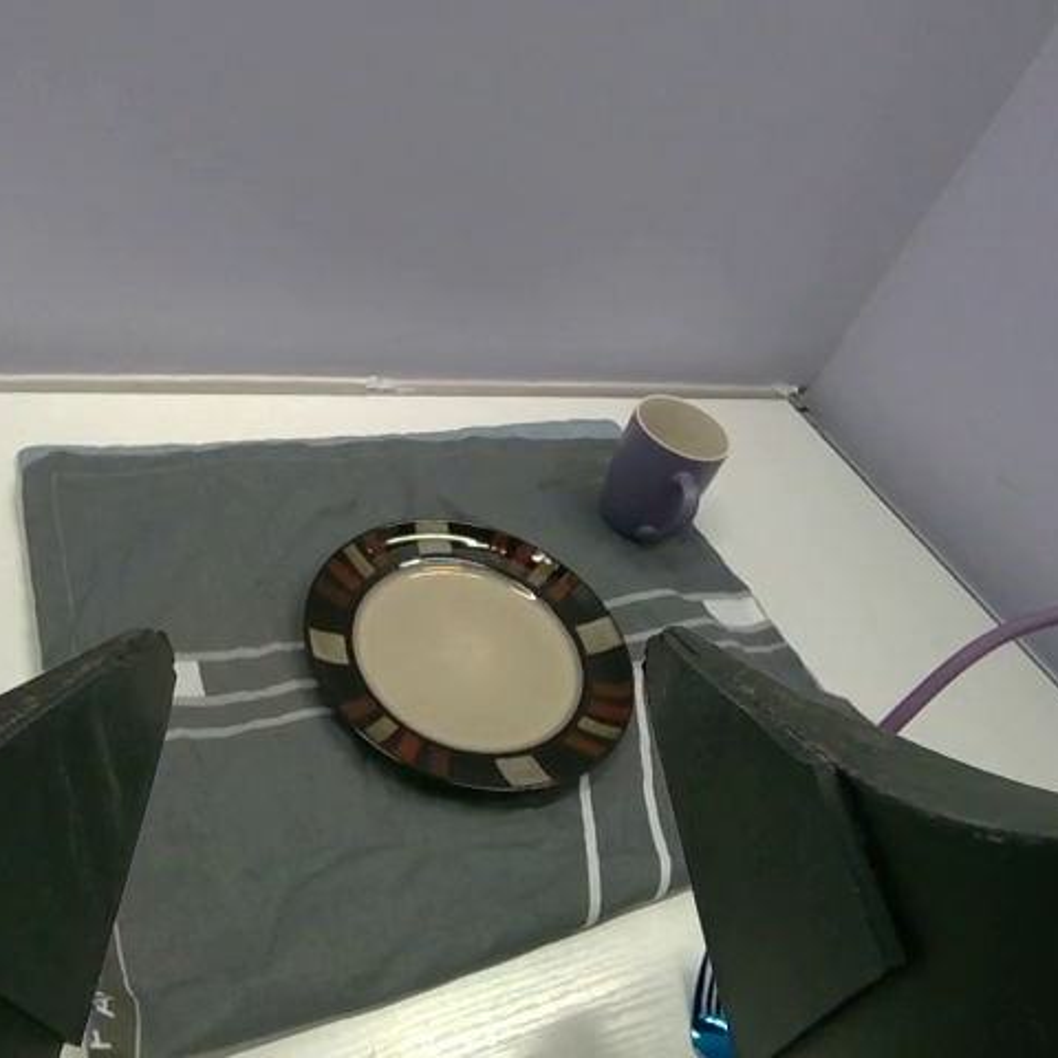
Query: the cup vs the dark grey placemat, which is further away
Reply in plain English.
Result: From the camera's viewpoint, the farther of the cup and the dark grey placemat is the cup.
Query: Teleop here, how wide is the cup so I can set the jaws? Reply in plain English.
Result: Edge to edge, the cup spans 73 mm.
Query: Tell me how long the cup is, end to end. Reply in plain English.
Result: Physically, the cup is about 119 mm in length.
